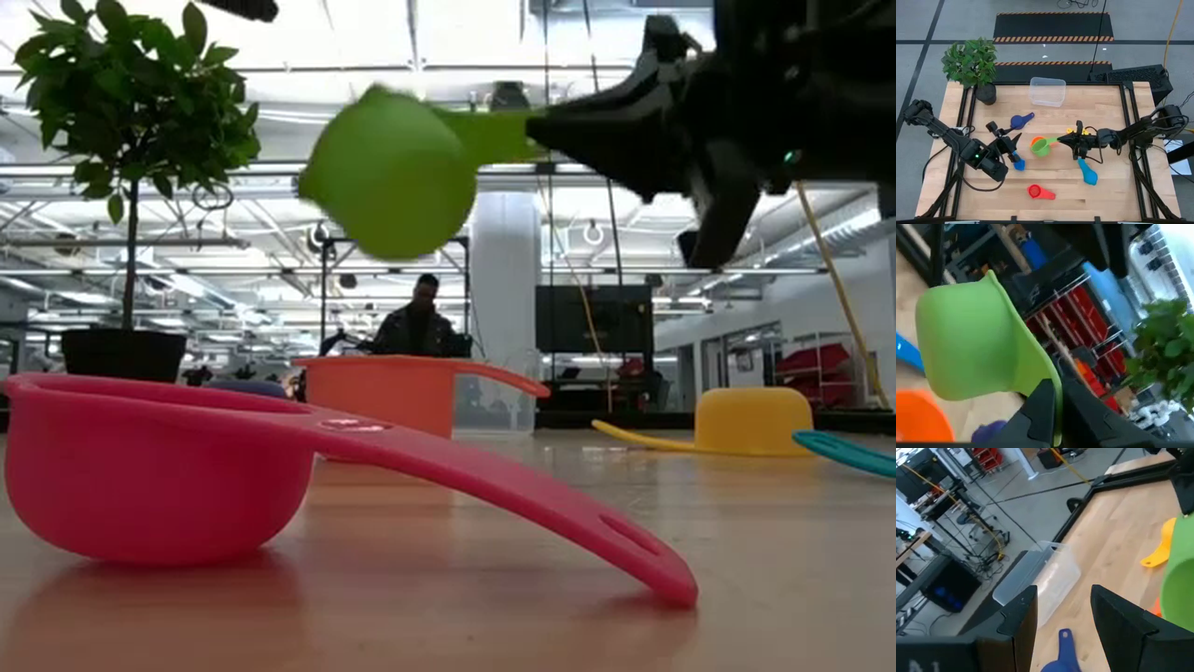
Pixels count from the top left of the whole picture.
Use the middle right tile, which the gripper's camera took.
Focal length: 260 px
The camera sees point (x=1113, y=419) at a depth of 70 millimeters.
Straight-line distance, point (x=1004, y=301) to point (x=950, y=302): 26 millimeters.
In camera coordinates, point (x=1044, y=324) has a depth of 3252 millimeters.
